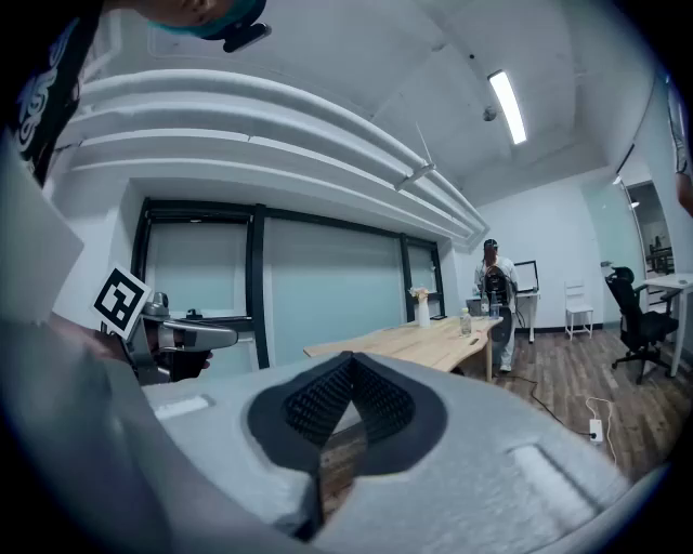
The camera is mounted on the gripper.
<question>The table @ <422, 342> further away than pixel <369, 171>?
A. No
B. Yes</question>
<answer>A.</answer>
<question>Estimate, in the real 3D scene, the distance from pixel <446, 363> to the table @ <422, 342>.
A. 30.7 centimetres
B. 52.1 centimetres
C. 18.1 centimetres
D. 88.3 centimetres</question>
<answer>A.</answer>
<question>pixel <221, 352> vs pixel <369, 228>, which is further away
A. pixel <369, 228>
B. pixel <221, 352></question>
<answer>A.</answer>
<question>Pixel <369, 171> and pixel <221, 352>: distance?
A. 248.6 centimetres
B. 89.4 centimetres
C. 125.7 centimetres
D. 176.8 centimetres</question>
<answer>D.</answer>
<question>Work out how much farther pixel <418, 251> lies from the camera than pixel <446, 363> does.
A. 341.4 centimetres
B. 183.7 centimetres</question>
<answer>B.</answer>
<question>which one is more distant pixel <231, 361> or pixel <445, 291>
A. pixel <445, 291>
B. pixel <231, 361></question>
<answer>A.</answer>
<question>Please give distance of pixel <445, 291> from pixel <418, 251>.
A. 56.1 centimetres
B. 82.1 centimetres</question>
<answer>B.</answer>
